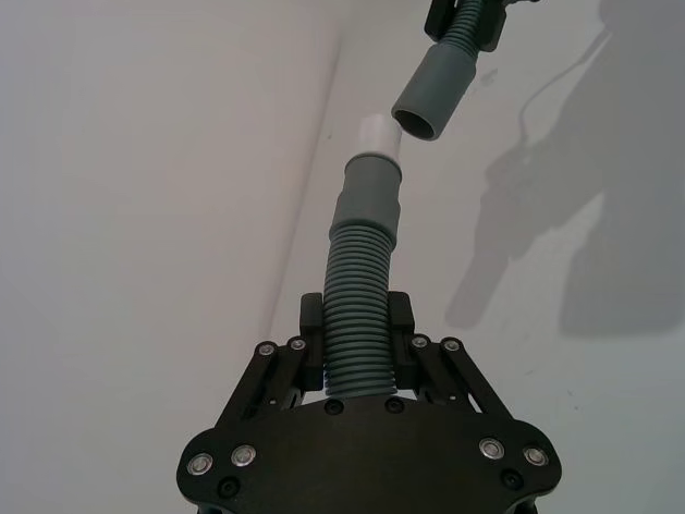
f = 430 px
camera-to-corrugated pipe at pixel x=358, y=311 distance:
14.4 cm
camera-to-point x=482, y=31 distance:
19.1 cm
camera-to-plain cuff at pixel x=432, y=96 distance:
18.9 cm
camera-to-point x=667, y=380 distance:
16.9 cm
